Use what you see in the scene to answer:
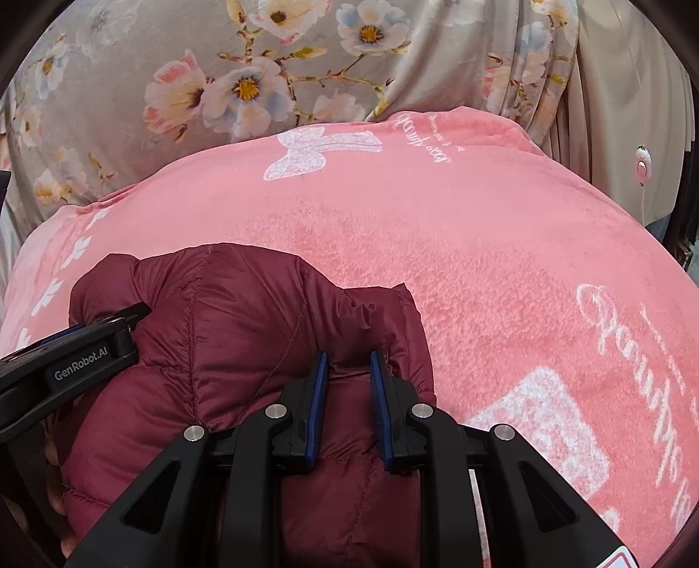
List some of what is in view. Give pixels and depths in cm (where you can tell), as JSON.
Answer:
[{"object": "small pink-white switch", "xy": [641, 167]}, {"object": "pink blanket", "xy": [503, 262], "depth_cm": 20.1}]

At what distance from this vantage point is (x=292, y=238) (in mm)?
262

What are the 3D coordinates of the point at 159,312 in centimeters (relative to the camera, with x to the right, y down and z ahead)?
(-10.4, 1.1, 12.1)

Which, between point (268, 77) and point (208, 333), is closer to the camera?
point (208, 333)

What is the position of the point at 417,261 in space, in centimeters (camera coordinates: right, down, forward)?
(5.4, -2.6, 21.3)

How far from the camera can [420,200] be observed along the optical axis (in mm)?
293

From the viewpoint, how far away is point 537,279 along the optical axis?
0.600 feet

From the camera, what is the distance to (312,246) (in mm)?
248

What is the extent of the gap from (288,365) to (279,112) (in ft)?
2.115

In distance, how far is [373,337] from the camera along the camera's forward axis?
0.126 metres

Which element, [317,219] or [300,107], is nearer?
[317,219]

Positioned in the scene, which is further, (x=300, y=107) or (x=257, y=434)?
(x=300, y=107)

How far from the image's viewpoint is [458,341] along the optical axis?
15.2 cm

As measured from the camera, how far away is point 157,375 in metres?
0.102

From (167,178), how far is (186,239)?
1.099 ft

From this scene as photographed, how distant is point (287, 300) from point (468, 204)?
24.9 cm

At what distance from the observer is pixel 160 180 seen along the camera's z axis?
0.479 meters

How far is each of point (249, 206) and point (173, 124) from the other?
0.422 metres
